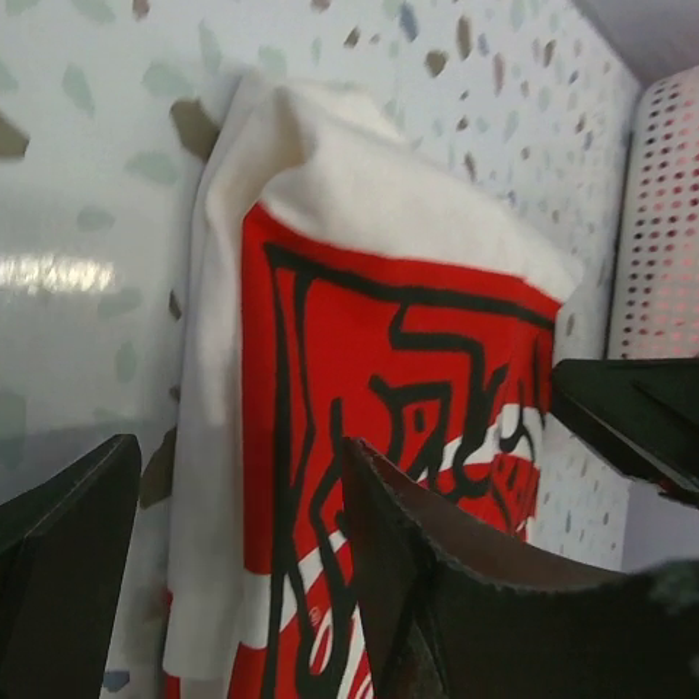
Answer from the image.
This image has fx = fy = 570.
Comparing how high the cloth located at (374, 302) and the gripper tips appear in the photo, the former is higher.
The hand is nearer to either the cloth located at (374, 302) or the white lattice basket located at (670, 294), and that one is the cloth.
